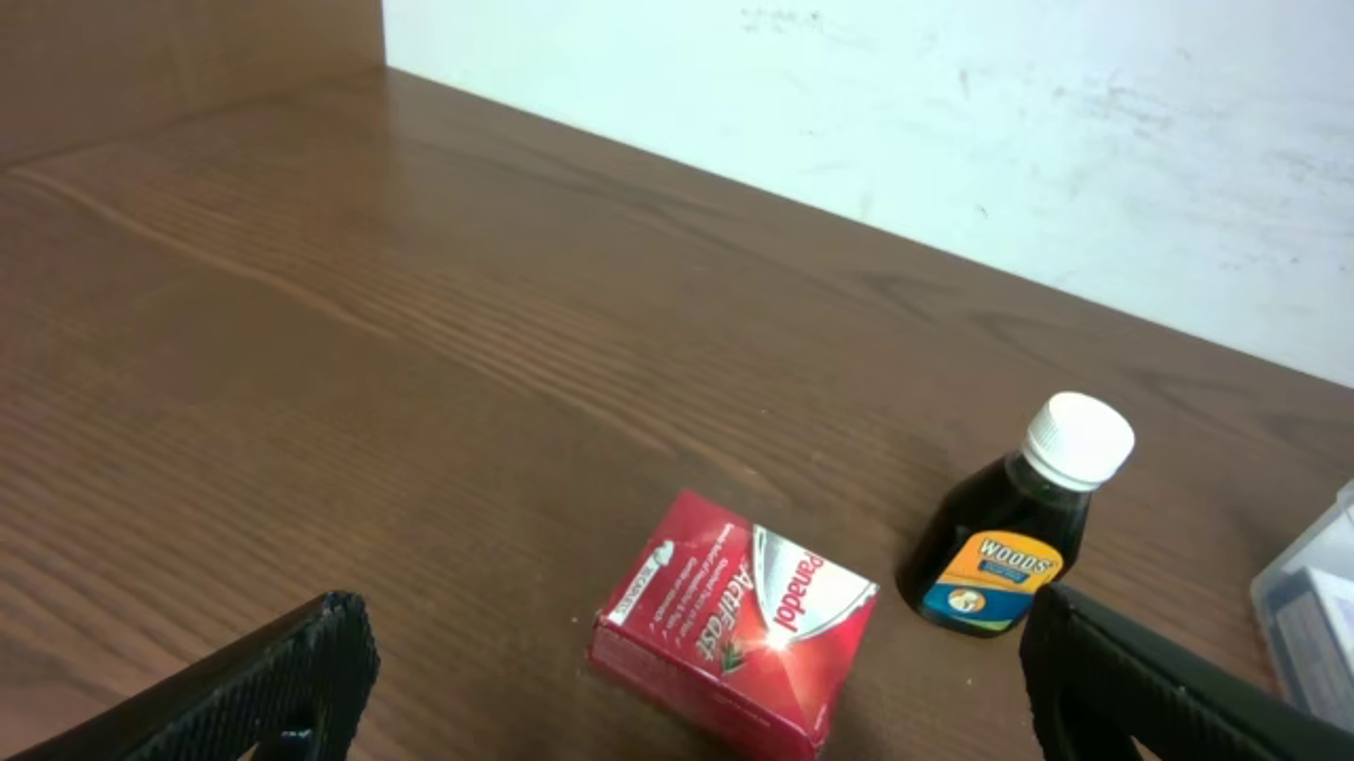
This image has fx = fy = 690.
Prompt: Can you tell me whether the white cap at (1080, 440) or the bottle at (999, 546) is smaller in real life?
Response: the white cap

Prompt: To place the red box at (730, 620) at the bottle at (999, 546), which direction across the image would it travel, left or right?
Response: right

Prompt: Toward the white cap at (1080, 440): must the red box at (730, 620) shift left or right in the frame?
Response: right

